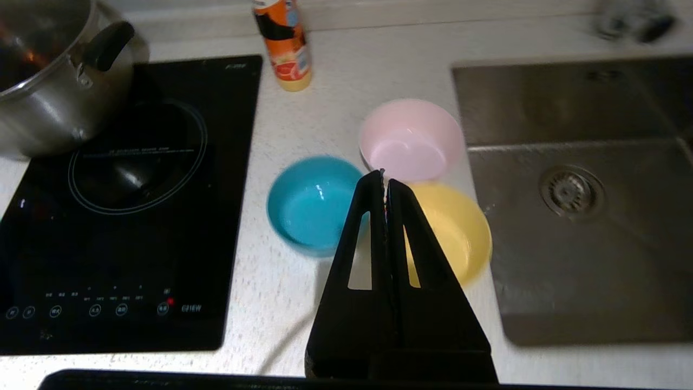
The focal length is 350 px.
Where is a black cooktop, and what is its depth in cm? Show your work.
Pixel: (119, 225)
Endpoints: (9, 205), (241, 205)
Size in the image = 241 - 9 = 232 px
Real size ~ 28.8 cm
Distance = focal length * real size / size in the image = 350 * 28.8 / 232 = 43.4 cm
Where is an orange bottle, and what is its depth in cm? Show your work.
Pixel: (280, 26)
Endpoints: (267, 47), (305, 37)
Size in the image = sqrt((305 - 267)**2 + (47 - 37)**2) = 39 px
Real size ~ 5.0 cm
Distance = focal length * real size / size in the image = 350 * 5.0 / 39 = 44.9 cm
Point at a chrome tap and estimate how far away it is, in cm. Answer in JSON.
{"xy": [641, 18], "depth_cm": 46.3}
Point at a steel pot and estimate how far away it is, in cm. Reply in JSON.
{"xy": [68, 96], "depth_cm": 40.8}
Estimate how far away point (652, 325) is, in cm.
33.8
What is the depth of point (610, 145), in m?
0.438
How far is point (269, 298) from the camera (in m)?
0.373
